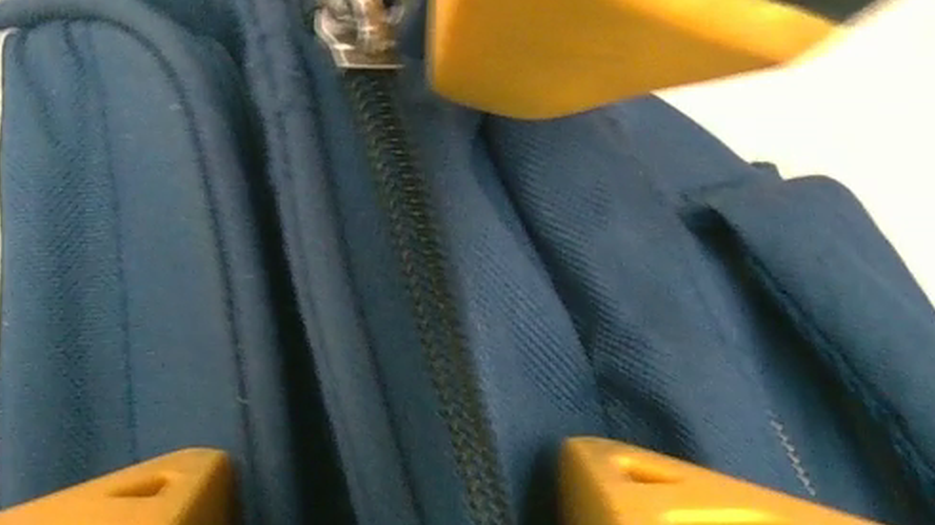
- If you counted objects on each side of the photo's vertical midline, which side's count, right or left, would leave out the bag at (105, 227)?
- right
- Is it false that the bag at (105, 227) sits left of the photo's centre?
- no
